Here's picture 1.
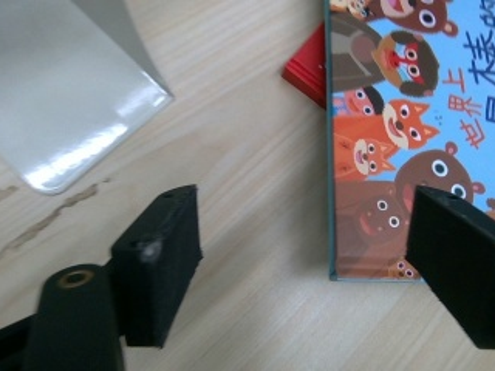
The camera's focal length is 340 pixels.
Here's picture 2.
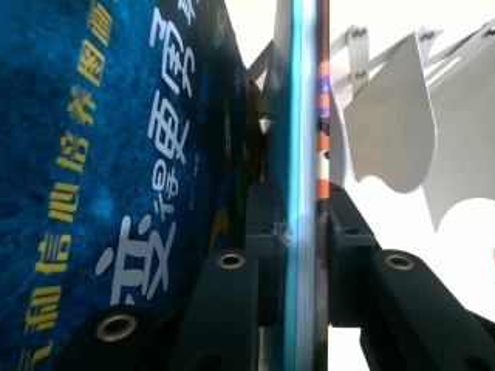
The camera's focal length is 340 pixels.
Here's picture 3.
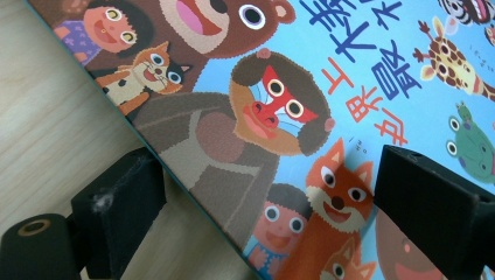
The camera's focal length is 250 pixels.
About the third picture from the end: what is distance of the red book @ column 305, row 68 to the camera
20.4 cm

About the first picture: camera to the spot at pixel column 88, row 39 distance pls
20.0 cm

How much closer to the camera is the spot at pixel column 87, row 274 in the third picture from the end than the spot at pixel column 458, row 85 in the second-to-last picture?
20.4 cm

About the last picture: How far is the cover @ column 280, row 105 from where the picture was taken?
9.4 cm

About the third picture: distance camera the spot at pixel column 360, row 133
10.2 cm

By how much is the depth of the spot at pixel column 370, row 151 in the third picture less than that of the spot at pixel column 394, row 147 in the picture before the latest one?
15.3 cm

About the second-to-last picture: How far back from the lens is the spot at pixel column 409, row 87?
22.3 cm

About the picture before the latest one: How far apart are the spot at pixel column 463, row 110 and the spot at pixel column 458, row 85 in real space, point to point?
2.1 cm

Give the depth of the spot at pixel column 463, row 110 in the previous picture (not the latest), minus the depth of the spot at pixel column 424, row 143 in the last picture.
16.0 cm

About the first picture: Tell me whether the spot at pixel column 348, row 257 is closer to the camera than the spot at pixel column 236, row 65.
Yes

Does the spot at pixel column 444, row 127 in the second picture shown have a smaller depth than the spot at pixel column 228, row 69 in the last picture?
No

